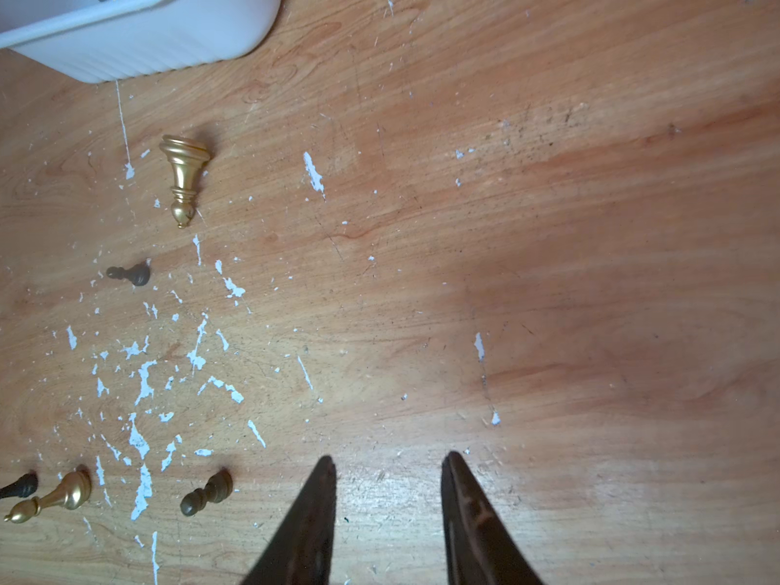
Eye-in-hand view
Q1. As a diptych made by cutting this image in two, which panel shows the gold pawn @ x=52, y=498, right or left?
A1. left

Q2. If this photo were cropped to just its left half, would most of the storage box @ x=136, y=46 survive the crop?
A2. yes

